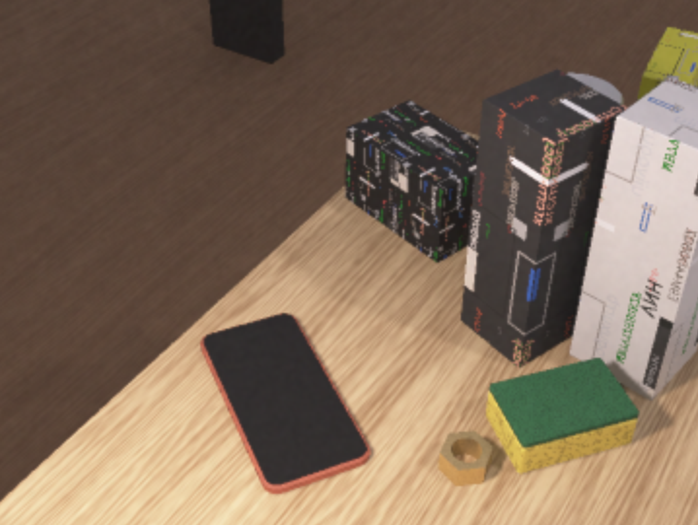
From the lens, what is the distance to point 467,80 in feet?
7.88

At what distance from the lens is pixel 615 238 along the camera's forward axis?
68.4 centimetres

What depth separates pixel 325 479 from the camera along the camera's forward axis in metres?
0.68

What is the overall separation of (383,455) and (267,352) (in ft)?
0.41

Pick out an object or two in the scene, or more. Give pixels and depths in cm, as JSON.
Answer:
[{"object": "box", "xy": [413, 177], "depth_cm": 83.0}, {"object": "phone", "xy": [282, 403], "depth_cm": 72.3}]

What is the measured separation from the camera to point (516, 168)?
671 mm

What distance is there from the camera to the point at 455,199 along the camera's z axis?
0.82m

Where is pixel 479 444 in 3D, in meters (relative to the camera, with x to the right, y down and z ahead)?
(0.088, 0.123, 0.683)

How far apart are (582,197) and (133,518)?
1.193ft

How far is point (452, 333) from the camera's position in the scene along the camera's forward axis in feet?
2.59

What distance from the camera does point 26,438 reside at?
1.56 metres

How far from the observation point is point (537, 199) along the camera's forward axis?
0.67 meters

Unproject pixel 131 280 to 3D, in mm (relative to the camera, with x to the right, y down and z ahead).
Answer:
(-389, 33, 1838)
